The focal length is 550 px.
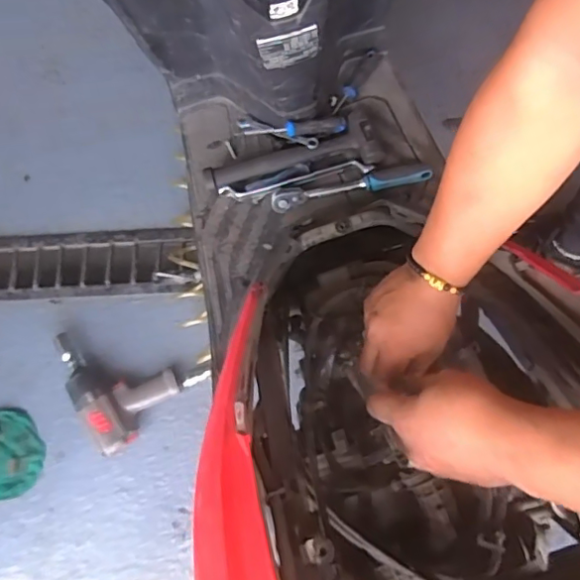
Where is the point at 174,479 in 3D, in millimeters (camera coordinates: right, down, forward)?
(-216, 333, 1126)

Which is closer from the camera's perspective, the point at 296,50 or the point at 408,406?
the point at 408,406

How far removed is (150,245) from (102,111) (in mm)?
353

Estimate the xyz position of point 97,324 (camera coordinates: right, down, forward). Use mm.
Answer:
(-381, 54, 1135)

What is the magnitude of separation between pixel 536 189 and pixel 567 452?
19.7 centimetres

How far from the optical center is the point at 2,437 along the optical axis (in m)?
1.12

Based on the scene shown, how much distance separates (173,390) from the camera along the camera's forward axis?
111.3 cm

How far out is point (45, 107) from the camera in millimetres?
1235

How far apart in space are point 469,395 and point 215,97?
0.67m

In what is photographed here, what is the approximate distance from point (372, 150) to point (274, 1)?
0.920 feet

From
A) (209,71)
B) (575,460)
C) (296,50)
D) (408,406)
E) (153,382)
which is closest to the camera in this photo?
(575,460)

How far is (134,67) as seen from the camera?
1207 mm

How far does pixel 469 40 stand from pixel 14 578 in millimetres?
1439

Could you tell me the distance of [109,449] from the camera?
3.468 feet

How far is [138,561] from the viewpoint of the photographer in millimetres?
1109

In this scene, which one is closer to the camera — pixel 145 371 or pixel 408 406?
pixel 408 406

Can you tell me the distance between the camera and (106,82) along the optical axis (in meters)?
1.24

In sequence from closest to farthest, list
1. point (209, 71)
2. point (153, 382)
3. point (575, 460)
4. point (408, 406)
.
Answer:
point (575, 460), point (408, 406), point (209, 71), point (153, 382)

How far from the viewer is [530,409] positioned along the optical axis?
0.41 meters

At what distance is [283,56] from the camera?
27.58 inches

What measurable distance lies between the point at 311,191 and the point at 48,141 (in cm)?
77.5

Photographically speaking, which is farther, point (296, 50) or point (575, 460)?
point (296, 50)

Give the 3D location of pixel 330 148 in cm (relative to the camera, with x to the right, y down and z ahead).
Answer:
(6.2, -22.5, 82.8)
